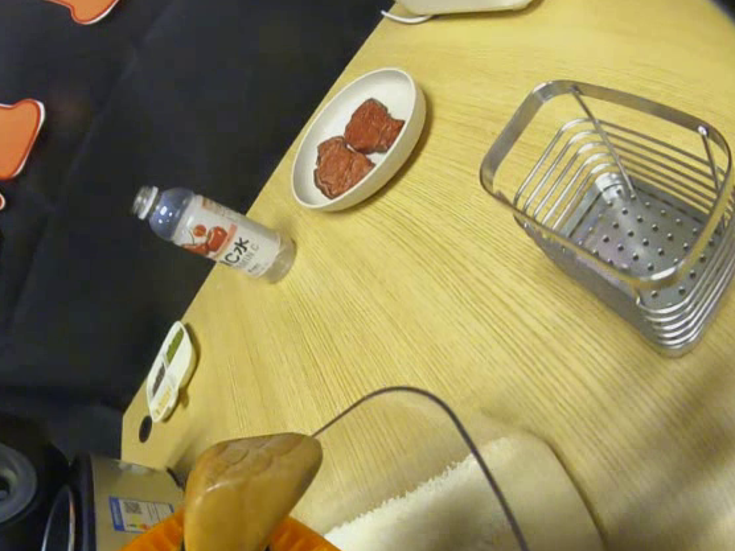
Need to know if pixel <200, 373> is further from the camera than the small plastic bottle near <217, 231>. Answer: Yes
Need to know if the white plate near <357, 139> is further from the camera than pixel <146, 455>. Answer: No
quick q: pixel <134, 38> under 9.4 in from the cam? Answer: No
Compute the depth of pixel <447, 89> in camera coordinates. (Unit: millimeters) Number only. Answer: 394
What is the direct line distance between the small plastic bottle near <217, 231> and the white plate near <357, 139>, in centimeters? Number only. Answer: 19.3
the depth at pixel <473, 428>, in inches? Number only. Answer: 9.0
